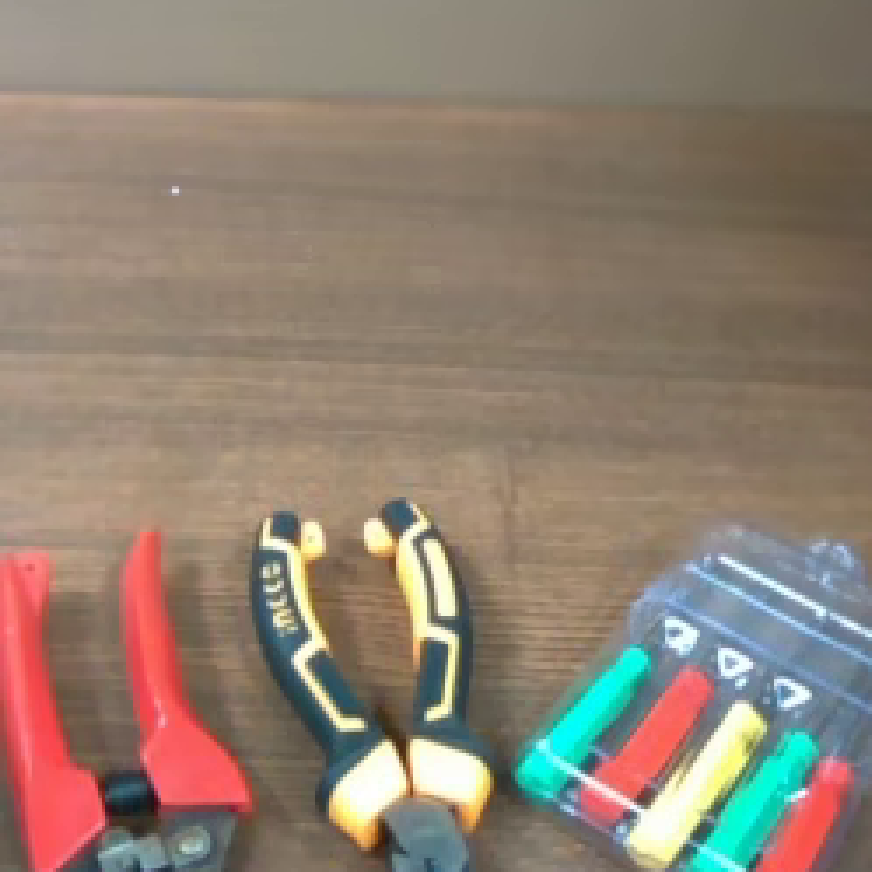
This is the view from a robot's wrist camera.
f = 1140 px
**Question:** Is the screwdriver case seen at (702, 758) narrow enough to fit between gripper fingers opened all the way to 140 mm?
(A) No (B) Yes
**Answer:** B

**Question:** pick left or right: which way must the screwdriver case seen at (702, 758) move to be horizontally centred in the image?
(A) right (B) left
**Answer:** B

